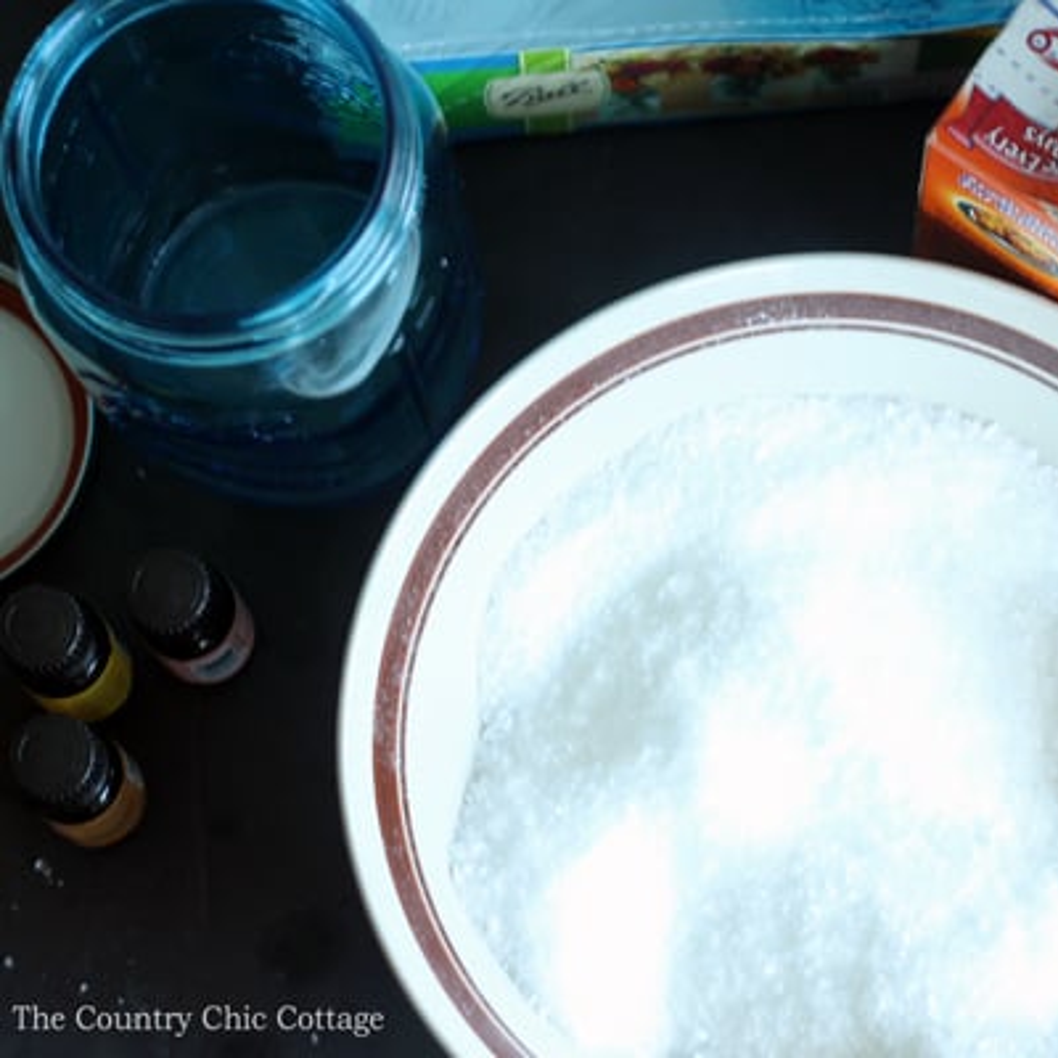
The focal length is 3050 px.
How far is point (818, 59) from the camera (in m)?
0.79
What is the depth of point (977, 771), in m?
0.74
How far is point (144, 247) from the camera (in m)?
0.79
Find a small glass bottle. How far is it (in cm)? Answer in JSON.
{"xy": [191, 617], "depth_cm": 73.4}
